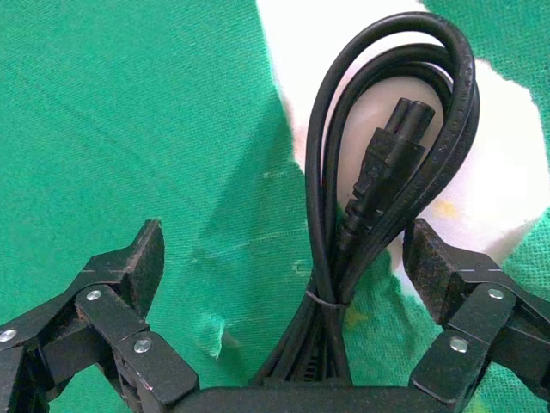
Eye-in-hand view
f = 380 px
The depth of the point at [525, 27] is 138 millimeters.
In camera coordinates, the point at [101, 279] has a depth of 112 millimeters.
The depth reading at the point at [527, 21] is 137 millimeters.
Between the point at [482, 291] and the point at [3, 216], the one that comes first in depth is the point at [482, 291].
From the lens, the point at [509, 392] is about 167 millimeters away.
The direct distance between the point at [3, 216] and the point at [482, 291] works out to 293 millimeters.
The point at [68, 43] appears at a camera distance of 202 millimeters.
